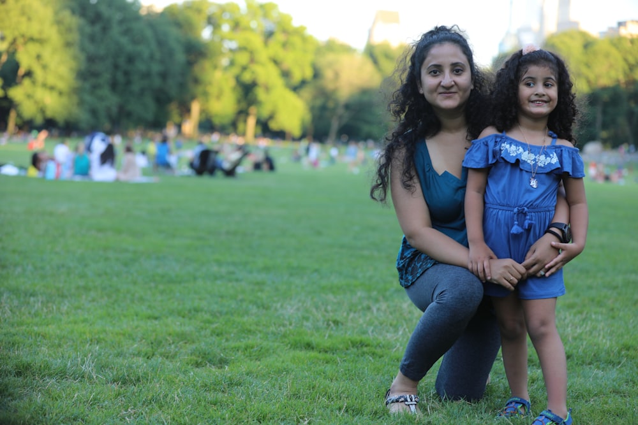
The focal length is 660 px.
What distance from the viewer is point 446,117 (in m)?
3.47

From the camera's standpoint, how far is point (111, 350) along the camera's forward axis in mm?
4059

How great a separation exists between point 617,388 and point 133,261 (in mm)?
5184

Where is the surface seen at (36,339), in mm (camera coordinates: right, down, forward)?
(-1780, 803, 4152)

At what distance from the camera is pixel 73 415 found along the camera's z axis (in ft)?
9.90

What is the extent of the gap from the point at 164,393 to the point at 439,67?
217 cm

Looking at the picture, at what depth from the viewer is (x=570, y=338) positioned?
15.8 feet

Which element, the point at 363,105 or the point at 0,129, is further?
the point at 363,105

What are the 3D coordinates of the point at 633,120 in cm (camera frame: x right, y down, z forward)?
(2383, -702, 5006)

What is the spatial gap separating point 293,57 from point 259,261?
62905 mm

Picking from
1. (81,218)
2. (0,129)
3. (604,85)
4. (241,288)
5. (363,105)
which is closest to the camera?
(241,288)

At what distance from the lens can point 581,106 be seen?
3.46 metres

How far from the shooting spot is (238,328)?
4773mm

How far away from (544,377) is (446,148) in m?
1.22

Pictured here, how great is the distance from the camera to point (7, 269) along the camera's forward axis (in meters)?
6.44

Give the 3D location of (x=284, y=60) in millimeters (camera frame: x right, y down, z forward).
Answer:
(-3569, -15585, 67750)

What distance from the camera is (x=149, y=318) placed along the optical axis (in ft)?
16.2

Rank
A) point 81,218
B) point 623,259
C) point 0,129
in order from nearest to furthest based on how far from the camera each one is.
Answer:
point 623,259, point 81,218, point 0,129

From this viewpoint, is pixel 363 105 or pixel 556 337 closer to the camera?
pixel 556 337

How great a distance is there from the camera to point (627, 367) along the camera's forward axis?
4.18m

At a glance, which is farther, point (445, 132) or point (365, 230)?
point (365, 230)

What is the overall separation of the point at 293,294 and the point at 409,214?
2.79 metres

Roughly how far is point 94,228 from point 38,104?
40.8m
